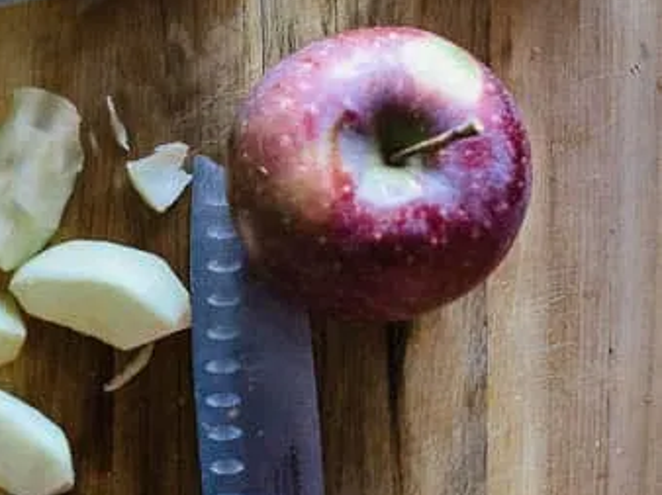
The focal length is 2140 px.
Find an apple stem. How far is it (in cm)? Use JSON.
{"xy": [437, 141], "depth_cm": 58.2}
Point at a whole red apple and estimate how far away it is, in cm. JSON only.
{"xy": [378, 173], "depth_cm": 59.9}
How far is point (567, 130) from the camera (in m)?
0.660
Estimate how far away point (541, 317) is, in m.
0.658
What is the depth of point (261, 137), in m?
0.606
